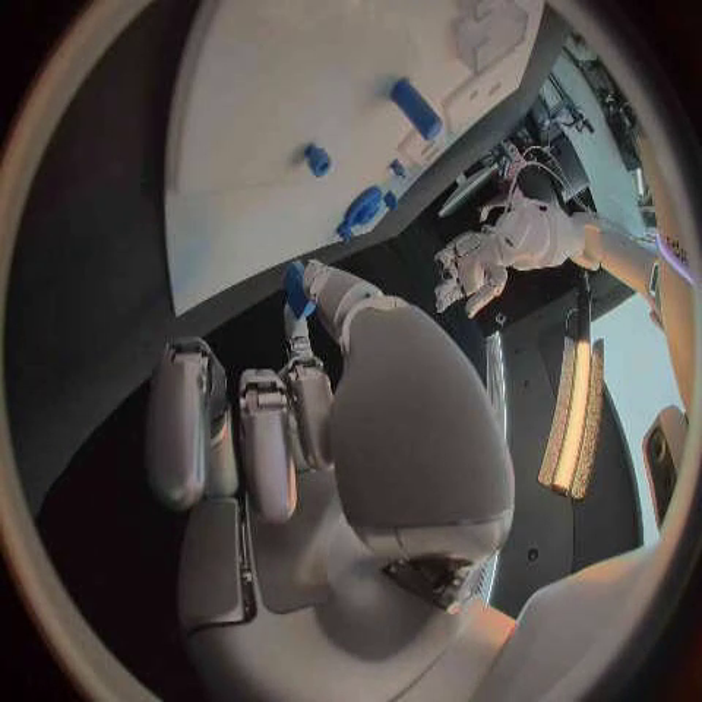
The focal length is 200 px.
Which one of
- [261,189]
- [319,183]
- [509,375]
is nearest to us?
[261,189]

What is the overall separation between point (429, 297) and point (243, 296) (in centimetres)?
147.4

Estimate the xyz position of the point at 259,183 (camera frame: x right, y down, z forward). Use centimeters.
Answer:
(-5.4, -8.4, 10.0)

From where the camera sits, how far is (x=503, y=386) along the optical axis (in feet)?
5.71

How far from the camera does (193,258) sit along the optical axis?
0.371 ft

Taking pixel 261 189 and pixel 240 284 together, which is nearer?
pixel 261 189

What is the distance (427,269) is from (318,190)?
1694 millimetres

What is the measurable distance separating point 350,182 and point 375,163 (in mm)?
34

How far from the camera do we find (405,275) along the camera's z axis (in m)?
1.28

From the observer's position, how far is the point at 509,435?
1.36 meters

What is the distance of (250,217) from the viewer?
4.99 inches

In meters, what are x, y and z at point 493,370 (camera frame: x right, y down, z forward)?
(1.788, 0.199, 1.996)

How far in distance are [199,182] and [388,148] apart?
7.34 inches

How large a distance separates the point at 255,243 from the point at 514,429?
6.977 feet

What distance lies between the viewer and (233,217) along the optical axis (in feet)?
0.37

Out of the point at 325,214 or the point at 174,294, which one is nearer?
the point at 174,294

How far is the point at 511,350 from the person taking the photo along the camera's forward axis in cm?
195.8

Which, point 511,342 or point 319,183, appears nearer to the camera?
point 319,183

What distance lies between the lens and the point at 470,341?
6.168 ft

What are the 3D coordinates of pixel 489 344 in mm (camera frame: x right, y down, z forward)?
(2010, -65, 2344)

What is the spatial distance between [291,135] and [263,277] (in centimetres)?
18.9

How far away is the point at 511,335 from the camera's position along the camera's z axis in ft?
6.89

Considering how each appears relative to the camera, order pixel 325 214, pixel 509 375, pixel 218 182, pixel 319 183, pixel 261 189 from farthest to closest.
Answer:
pixel 509 375 > pixel 325 214 > pixel 319 183 > pixel 261 189 > pixel 218 182
